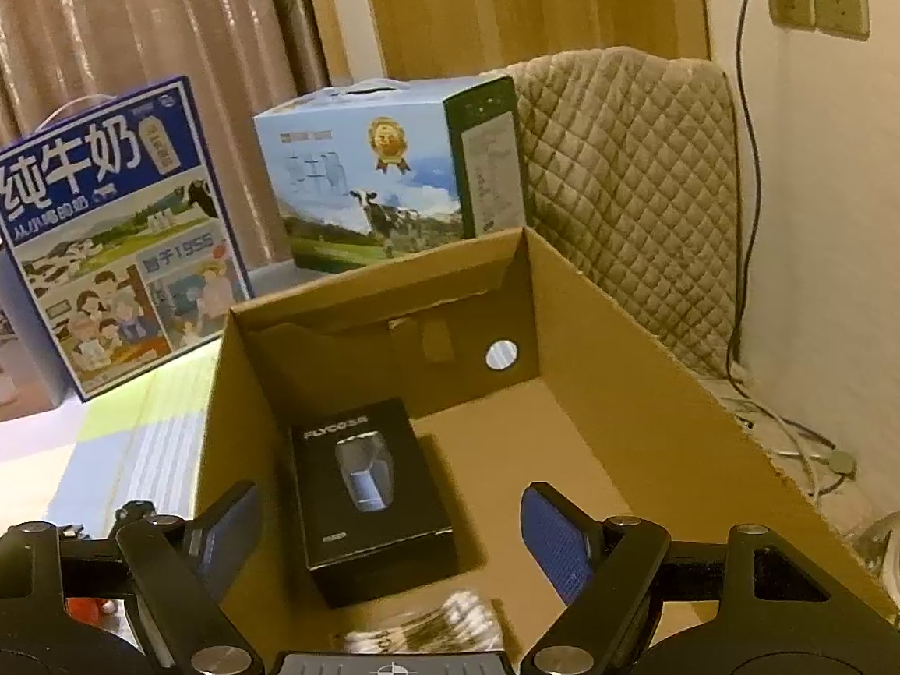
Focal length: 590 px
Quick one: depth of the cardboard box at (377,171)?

55.2cm from the camera.

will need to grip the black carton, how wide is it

It's about 7.8cm across.

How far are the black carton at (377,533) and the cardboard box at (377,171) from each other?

That's roughly 37.2cm.

